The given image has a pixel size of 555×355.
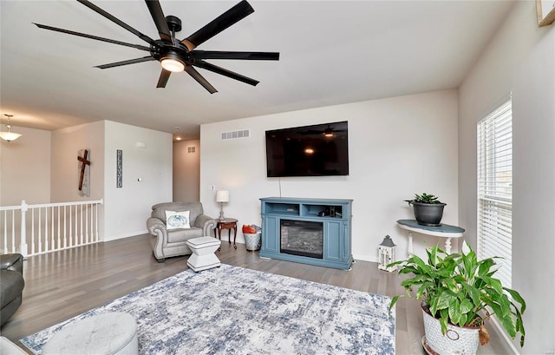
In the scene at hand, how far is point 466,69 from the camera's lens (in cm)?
265

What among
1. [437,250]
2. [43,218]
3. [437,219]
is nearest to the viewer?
[437,250]

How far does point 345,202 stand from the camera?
347 cm

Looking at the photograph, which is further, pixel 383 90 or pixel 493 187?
pixel 383 90

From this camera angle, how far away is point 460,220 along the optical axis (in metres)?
3.07

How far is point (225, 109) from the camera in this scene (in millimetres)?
4258

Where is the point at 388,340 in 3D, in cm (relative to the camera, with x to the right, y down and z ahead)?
(89, 130, 182)

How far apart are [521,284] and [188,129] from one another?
6.27 meters

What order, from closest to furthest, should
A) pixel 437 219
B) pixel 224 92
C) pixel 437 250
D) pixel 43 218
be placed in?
1. pixel 437 250
2. pixel 437 219
3. pixel 224 92
4. pixel 43 218

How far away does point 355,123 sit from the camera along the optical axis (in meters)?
3.86

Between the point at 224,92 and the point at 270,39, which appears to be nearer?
the point at 270,39

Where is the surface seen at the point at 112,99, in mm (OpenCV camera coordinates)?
(-2671, -1262, 3686)

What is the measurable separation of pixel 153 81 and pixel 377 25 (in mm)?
2703

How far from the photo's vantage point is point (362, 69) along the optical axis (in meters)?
2.69

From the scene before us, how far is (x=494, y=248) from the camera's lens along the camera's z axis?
6.99 feet

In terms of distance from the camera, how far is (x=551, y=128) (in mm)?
1325

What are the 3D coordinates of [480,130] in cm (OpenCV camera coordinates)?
(220, -51, 246)

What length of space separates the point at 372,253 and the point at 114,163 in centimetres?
566

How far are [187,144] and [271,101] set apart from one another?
4580 millimetres

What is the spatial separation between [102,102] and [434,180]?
5.44 m

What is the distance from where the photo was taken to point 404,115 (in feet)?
11.5

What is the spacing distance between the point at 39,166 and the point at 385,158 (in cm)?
826

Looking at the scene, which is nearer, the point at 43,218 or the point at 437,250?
the point at 437,250
